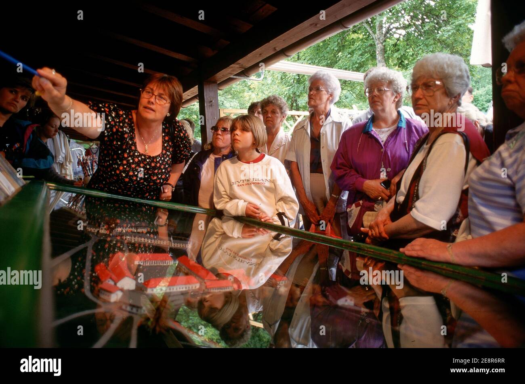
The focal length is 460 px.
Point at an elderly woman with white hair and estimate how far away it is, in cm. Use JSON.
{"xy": [435, 159], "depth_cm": 142.1}
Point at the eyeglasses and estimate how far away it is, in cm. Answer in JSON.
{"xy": [425, 87], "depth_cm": 154.6}
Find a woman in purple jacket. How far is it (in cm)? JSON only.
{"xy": [376, 147], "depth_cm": 199.7}
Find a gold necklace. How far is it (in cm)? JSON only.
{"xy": [143, 139], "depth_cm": 195.1}
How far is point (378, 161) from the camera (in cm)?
197.1
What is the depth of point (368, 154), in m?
2.004
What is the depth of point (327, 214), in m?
2.349
